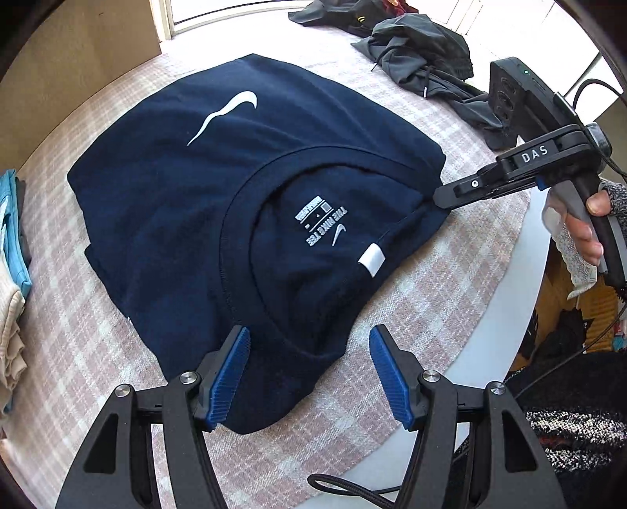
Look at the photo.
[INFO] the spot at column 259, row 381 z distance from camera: 12.0 cm
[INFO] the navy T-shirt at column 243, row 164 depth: 14.8 cm
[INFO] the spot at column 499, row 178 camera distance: 12.2 cm
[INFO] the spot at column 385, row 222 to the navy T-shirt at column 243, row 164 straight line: 10.4 cm
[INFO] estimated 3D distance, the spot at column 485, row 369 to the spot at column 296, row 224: 19.6 cm
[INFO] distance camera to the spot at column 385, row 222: 15.7 cm
